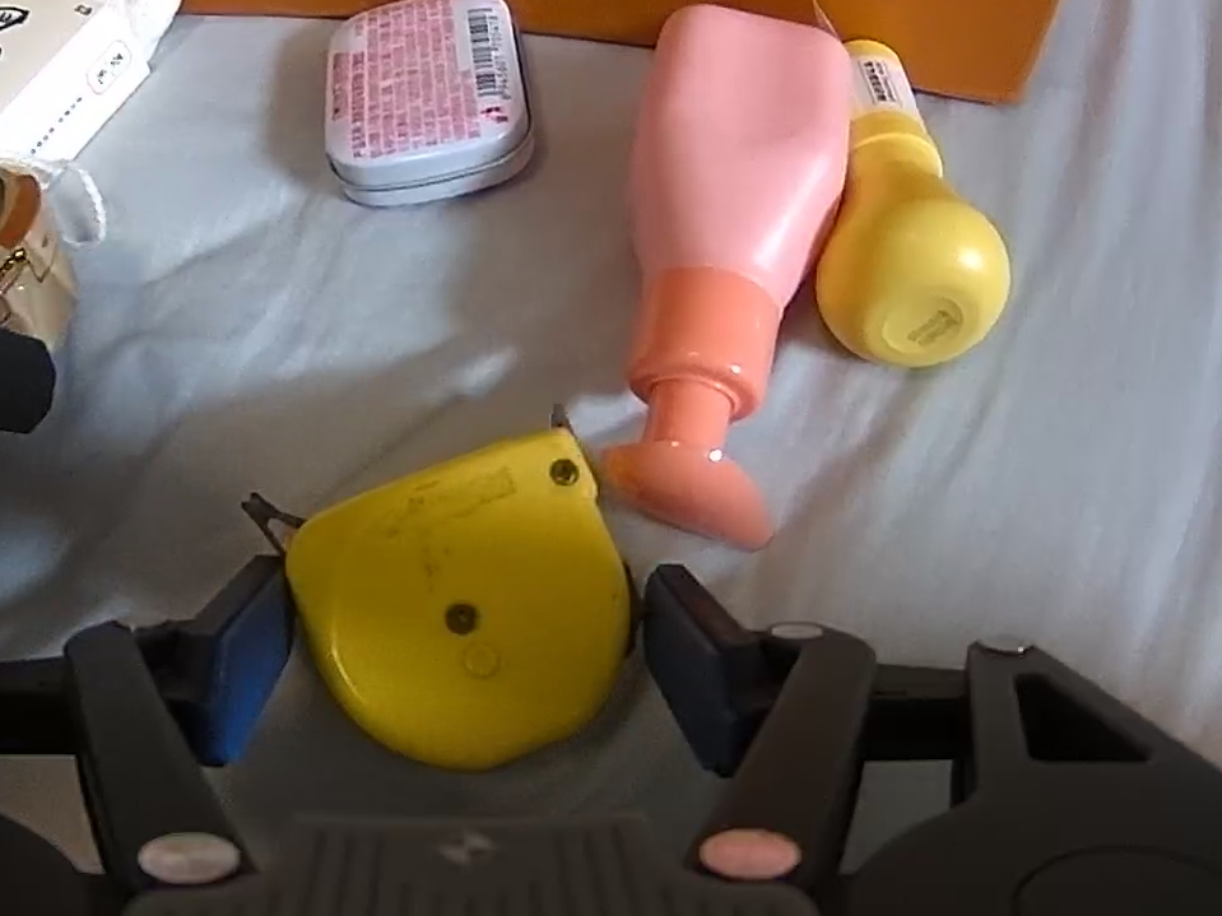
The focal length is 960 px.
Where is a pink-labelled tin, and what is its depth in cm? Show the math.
Position in the image: (432, 97)
Edge pixels: (324, 115), (526, 83)
Span in the image = sqrt((526 - 324)^2 + (115 - 83)^2) = 205 px
Real span: about 4.6 cm
Distance from the camera = focal length * real span / span in the image = 960 * 4.6 / 205 = 21.5 cm
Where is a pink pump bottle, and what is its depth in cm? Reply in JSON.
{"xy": [732, 237], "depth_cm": 16.3}
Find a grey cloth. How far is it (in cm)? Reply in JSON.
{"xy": [1190, 326], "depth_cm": 17.7}
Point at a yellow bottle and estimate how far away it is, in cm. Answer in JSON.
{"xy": [910, 250], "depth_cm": 15.7}
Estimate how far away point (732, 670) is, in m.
0.097
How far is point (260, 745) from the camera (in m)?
0.160
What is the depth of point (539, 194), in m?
0.213
